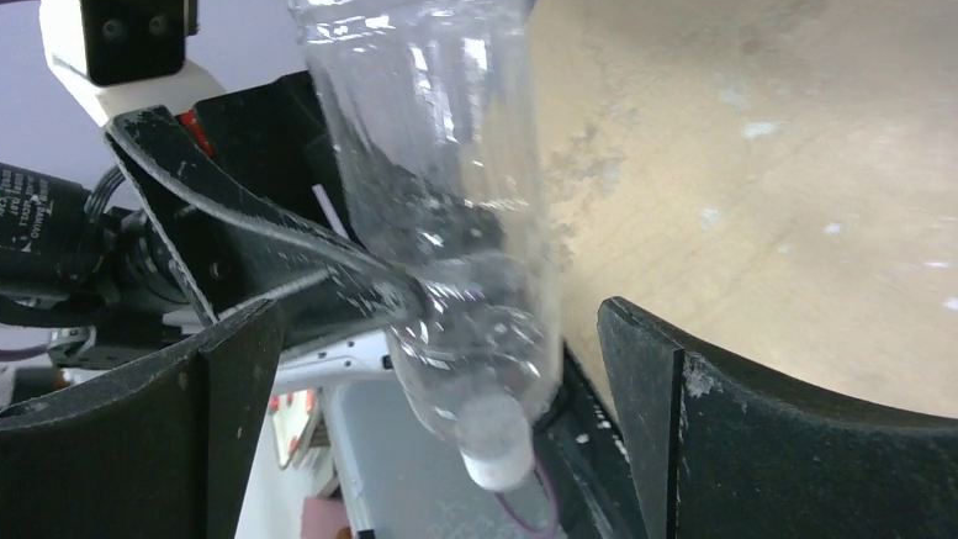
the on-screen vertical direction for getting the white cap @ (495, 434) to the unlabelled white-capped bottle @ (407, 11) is up
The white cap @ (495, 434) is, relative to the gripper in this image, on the right.
